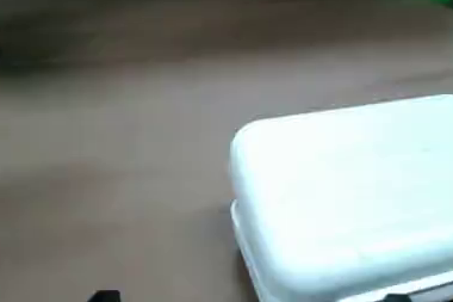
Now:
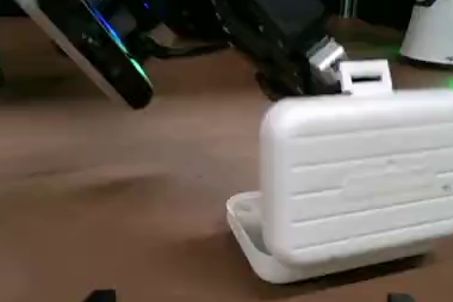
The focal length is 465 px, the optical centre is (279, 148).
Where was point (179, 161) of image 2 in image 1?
[183, 143]
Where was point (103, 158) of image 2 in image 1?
[92, 141]
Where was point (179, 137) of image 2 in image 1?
[187, 111]
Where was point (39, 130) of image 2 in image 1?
[27, 109]
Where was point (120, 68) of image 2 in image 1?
moved
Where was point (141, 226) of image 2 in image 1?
[120, 238]
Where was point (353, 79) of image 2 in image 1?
moved
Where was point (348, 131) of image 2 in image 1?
moved
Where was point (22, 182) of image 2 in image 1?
out of view
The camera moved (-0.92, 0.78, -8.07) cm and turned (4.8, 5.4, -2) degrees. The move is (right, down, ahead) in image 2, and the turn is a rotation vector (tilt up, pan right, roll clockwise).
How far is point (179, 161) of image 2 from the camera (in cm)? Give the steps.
Same point in image 1: (183, 143)
Lens distortion: small
Without the rotation = (183, 143) rotated by (-4.8, -5.4, 2) degrees = (136, 178)
Parallax in x = 136 − 179 = -43 px
Pixels from centre = 136 − 279 = -143 px
Depth = (focal length × move right − pixels from centre × move ahead) ÷ parallax = (465 × (-0.92) − (-143) × (-8.07)) ÷ (-43) = (-427.8 − 1154.01) ÷ (-43) = -1581.81 ÷ (-43) = 36.8 cm
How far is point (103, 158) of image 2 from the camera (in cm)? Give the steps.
Same point in image 1: (92, 141)
Lens distortion: small
Without the rotation = (92, 141) rotated by (-4.8, -5.4, 2) degrees = (38, 173)
Parallax in x = 38 − 103 = -65 px
Pixels from centre = 38 − 279 = -241 px
Depth = (focal length × move right − pixels from centre × move ahead) ÷ parallax = (465 × (-0.92) − (-241) × (-8.07)) ÷ (-65) = (-427.8 − 1944.87) ÷ (-65) = -2372.67 ÷ (-65) = 36.5 cm
